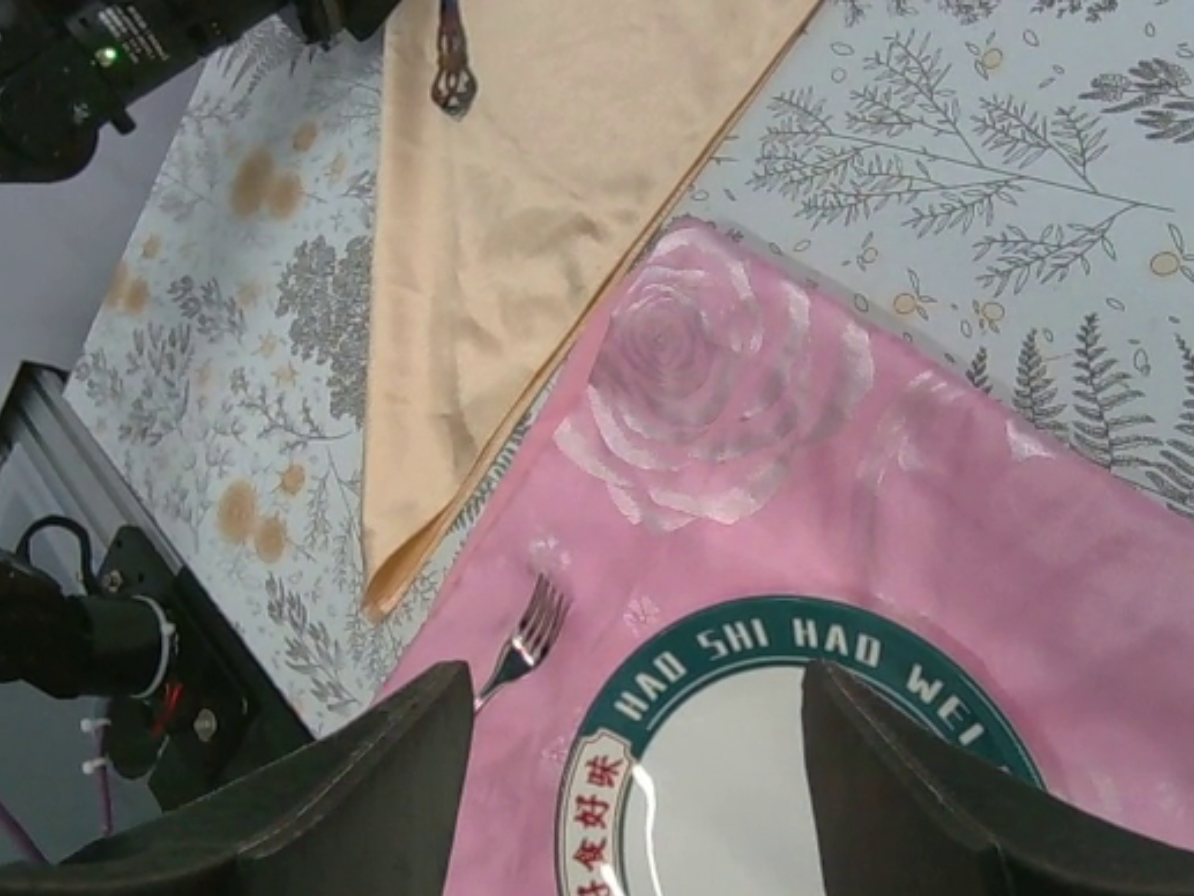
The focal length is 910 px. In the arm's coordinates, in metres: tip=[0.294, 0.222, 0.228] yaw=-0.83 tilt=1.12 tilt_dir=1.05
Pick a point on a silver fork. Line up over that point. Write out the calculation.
Silver fork: at (541, 622)
Where the gripper would land: (936, 697)
Error right in the image ≈ -0.182 m
Error up in the image ≈ 0.035 m
Image right, in the arm's axes = (cos(yaw), sin(yaw)) = (cos(-0.83), sin(-0.83)) = (0.675, -0.738)
Image up, in the arm's axes = (-sin(yaw), cos(yaw)) = (0.738, 0.675)
Move = error right × image right + error up × image up = -0.182 × (0.675, -0.738) + 0.035 × (0.738, 0.675) = (-0.097, 0.158) m
Goal = tip + move = (0.294, 0.222) + (-0.097, 0.158) = (0.197, 0.380) m
Length of the move = √((-0.097)² + 0.158²) = 0.185 m
Already lined up (within 0.02 m)? 0.185 ≥ 0.02, so no
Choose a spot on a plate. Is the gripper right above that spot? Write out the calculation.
Plate: at (684, 841)
Where the gripper would land: (936, 697)
Error right in the image ≈ -0.106 m
Error up in the image ≈ -0.058 m
Image right, in the arm's axes = (cos(yaw), sin(yaw)) = (cos(-0.83), sin(-0.83)) = (0.675, -0.738)
Image up, in the arm's axes = (-sin(yaw), cos(yaw)) = (0.738, 0.675)
Move = error right × image right + error up × image up = -0.106 × (0.675, -0.738) + (-0.058) × (0.738, 0.675) = (-0.114, 0.039) m
Goal = tip + move = (0.294, 0.222) + (-0.114, 0.039) = (0.180, 0.261) m
Length of the move = √((-0.114)² + 0.039²) = 0.120 m
Lined up (within 0.02 m)? 0.120 ≥ 0.02, so no
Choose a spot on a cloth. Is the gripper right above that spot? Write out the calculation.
Cloth: at (511, 208)
Where the gripper would land: (936, 697)
Error right in the image ≈ -0.205 m
Error up in the image ≈ 0.248 m
Image right, in the arm's axes = (cos(yaw), sin(yaw)) = (cos(-0.83), sin(-0.83)) = (0.675, -0.738)
Image up, in the arm's axes = (-sin(yaw), cos(yaw)) = (0.738, 0.675)
Move = error right × image right + error up × image up = -0.205 × (0.675, -0.738) + 0.248 × (0.738, 0.675) = (0.045, 0.319) m
Goal = tip + move = (0.294, 0.222) + (0.045, 0.319) = (0.339, 0.541) m
Length of the move = √(0.045² + 0.319²) = 0.322 m
Lined up (within 0.02 m)? 0.322 ≥ 0.02, so no
